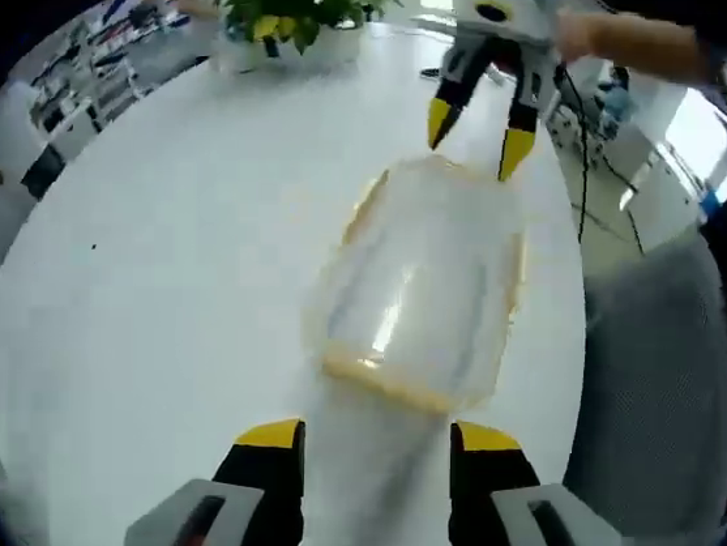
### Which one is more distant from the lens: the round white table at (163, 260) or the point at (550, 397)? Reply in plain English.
Measured from the camera, the farther of the round white table at (163, 260) and the point at (550, 397) is the round white table at (163, 260).

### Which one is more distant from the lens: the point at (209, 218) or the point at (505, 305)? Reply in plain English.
Measured from the camera, the farther of the point at (209, 218) and the point at (505, 305) is the point at (209, 218).

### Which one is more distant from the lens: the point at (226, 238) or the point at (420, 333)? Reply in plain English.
Measured from the camera, the farther of the point at (226, 238) and the point at (420, 333) is the point at (226, 238).

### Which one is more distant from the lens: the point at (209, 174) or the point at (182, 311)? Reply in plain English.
Measured from the camera, the farther of the point at (209, 174) and the point at (182, 311) is the point at (209, 174).

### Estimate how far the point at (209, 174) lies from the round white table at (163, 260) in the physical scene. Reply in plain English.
The 3D distance between the round white table at (163, 260) and the point at (209, 174) comes to 0.139m.

